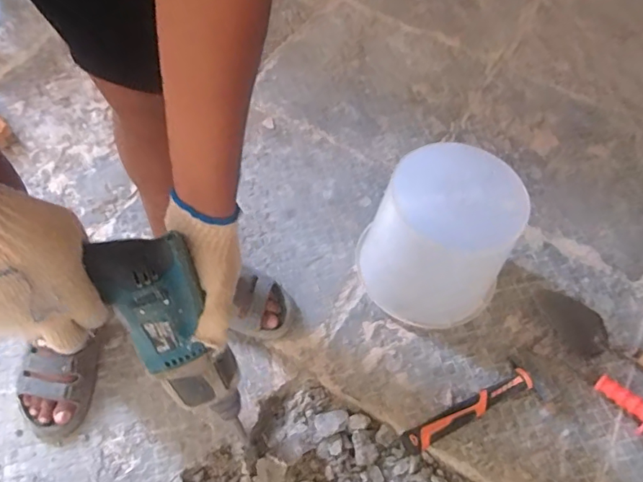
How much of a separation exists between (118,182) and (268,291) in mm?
443

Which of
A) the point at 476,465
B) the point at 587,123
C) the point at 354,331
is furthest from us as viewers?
the point at 587,123

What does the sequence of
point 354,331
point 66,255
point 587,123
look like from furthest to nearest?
point 587,123 → point 354,331 → point 66,255

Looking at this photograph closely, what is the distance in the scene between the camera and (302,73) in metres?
1.25

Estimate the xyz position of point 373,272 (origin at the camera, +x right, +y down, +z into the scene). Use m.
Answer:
(0.094, 0.057, 0.905)

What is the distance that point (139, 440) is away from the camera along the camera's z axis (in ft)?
2.56

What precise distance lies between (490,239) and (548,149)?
576 mm

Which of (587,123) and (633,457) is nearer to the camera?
(633,457)

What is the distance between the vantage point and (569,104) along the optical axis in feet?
4.30

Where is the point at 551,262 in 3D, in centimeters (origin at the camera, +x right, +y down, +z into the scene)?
(46.9, 4.5, 104.2)

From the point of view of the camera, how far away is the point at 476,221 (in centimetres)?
78.5

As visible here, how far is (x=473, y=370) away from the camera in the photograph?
89.3 centimetres

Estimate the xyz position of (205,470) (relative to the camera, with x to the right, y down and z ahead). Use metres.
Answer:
(-0.186, 0.365, 0.777)

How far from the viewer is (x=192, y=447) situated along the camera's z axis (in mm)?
792

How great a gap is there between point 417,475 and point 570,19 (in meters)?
1.42

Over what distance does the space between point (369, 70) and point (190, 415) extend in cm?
97.2

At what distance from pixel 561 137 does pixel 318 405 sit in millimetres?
886

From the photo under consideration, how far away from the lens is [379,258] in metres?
0.88

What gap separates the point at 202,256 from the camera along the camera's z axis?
1.525 ft

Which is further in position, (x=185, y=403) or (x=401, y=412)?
(x=401, y=412)

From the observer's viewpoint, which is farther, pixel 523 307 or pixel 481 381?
pixel 523 307

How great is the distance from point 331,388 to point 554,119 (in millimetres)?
896

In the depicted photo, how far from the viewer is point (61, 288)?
1.232 feet
